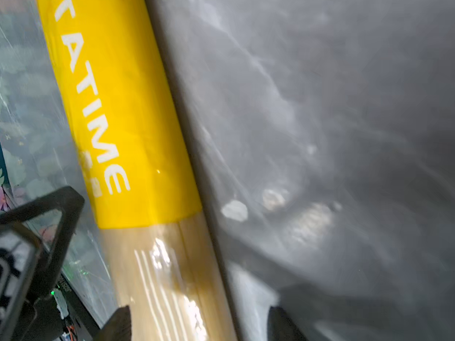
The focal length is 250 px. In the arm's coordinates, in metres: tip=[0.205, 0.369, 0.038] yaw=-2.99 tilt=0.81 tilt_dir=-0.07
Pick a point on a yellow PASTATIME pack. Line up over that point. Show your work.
Yellow PASTATIME pack: pixel (106, 59)
Spot straight below the gripper: (209, 305)
Offset right in the image ≈ -0.045 m
Offset up in the image ≈ 0.089 m
Image right, in the arm's axes = (cos(yaw), sin(yaw)) = (cos(-2.99), sin(-2.99)) = (-0.989, -0.151)
Image up, in the arm's axes = (-sin(yaw), cos(yaw)) = (0.151, -0.989)
Move = offset right × image right + offset up × image up = -0.045 × (-0.989, -0.151) + 0.089 × (0.151, -0.989) = (0.058, -0.081) m
Target = tip + move = (0.205, 0.369) + (0.058, -0.081) = (0.263, 0.288) m
Length of the move = √(0.058² + (-0.081)²) = 0.100 m
Already lined up (within 0.02 m)? 0.100 ≥ 0.02, so no
